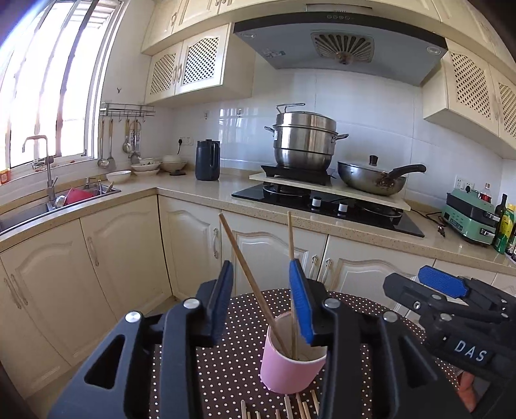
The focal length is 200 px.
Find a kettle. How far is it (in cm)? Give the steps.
Position in the image: (207, 160)
Edges: (195, 159), (220, 160)
Apparent size = √((220 - 195)² + (160 - 159)²) = 25 px
Actual size ≈ 14.1 cm
Distance from the camera = focal length · actual size / apparent size = 200 · 14.1 / 25 = 112.8 cm
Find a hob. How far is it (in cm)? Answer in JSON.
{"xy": [322, 203], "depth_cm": 74.3}
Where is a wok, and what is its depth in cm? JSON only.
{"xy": [371, 180], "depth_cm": 64.3}
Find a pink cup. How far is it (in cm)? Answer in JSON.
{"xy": [291, 364], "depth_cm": 16.1}
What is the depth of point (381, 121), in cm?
86.8
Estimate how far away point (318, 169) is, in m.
0.80
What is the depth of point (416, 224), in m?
0.65
